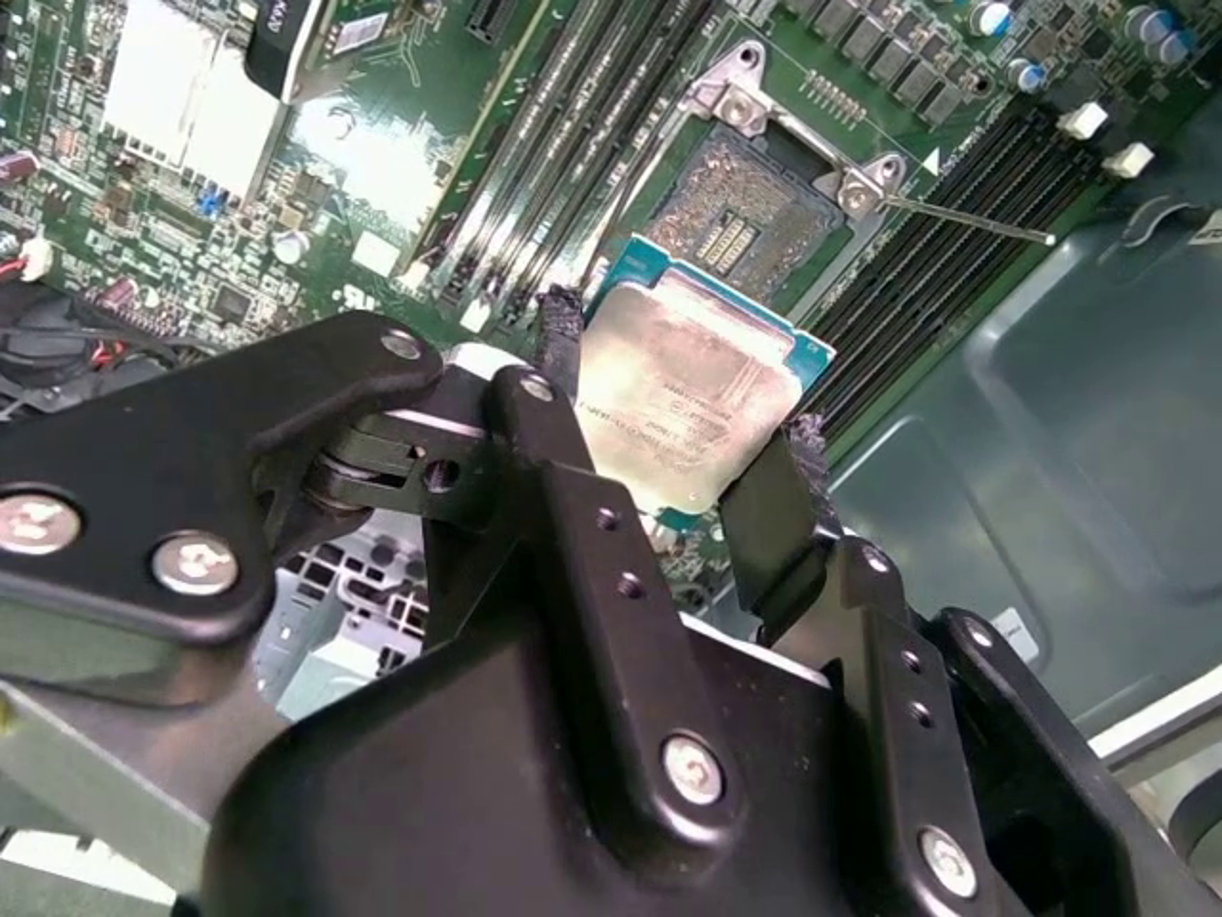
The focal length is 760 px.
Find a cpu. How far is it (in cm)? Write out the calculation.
Position in the image: (688, 392)
Edges: (581, 333), (764, 444)
Apparent span = sqrt((764 - 581)^2 + (444 - 333)^2) = 214 px
True span ≈ 4.2 cm
Distance = focal length * true span / apparent span = 760 * 4.2 / 214 = 14.9 cm
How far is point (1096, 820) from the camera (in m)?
0.084
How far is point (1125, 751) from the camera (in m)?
0.154
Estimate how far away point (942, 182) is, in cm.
23.4
